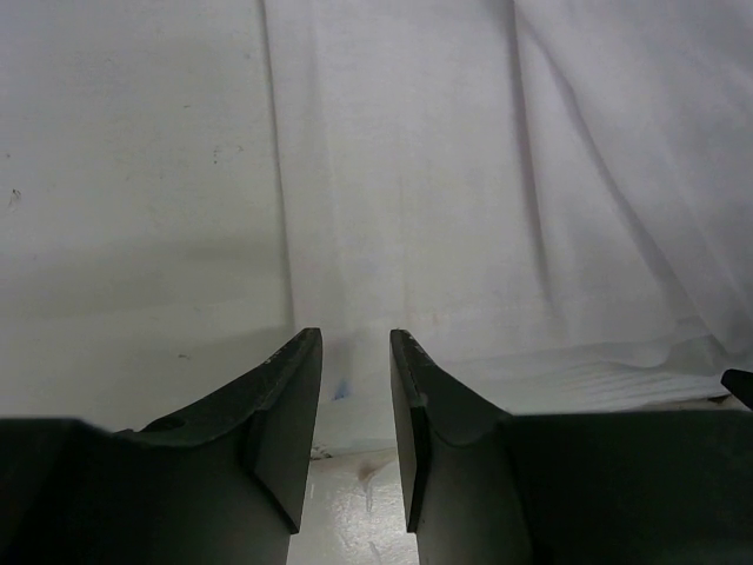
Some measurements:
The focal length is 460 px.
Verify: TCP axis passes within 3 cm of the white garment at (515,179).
no
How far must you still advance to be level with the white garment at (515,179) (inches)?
2.3 in ahead.
